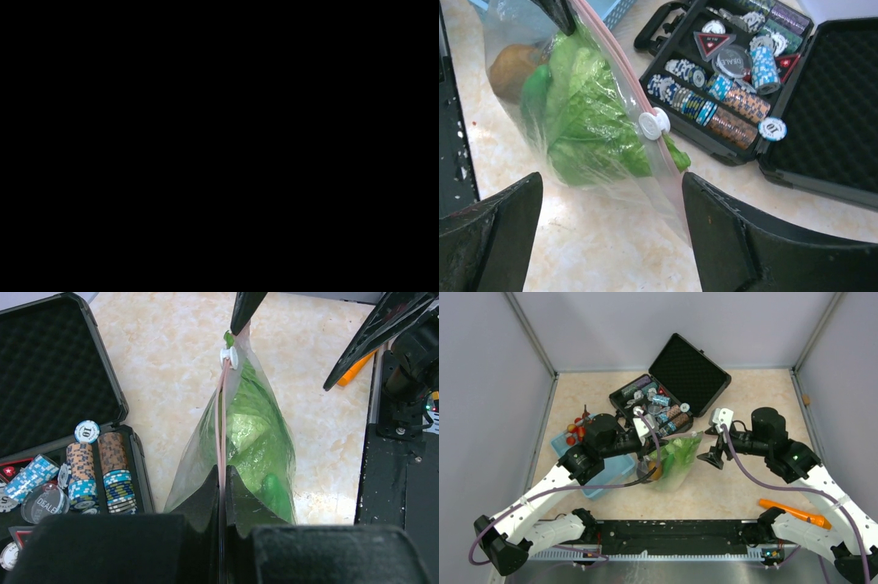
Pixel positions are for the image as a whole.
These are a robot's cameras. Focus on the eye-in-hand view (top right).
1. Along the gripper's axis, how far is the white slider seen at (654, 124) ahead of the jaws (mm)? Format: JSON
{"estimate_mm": 19}
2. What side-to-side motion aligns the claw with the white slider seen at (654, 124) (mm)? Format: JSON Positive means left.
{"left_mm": -22}
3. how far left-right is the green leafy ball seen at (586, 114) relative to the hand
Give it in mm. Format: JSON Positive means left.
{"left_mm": 16}
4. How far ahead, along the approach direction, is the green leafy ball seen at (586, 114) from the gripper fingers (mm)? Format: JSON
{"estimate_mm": 39}
